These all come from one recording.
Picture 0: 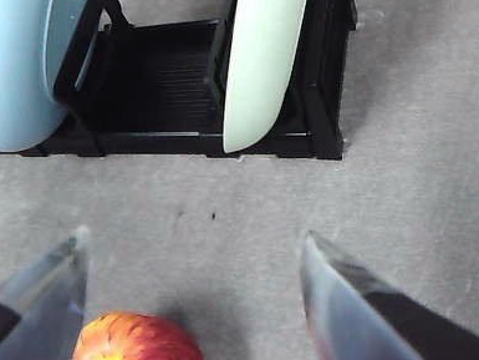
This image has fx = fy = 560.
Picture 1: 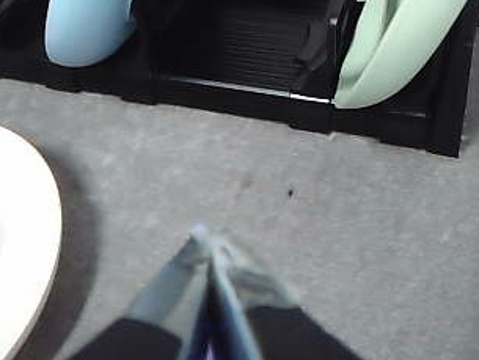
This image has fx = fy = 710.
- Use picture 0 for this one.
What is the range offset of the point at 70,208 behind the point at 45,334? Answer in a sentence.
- Relative to the camera, the point at 70,208 is deeper than the point at 45,334 by 30.5 centimeters.
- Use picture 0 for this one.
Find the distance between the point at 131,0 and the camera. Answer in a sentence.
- Along the camera's viewing axis, the point at 131,0 is 49.3 centimeters out.
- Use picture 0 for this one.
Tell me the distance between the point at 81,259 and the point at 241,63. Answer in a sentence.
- Going straight from the point at 81,259 to the point at 241,63 covers 13.8 centimeters.
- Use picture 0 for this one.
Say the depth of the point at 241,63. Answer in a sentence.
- The estimated depth of the point at 241,63 from the camera is 23.4 centimeters.
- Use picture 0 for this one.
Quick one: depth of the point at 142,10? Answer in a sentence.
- The distance from the camera to the point at 142,10 is 48.2 centimeters.
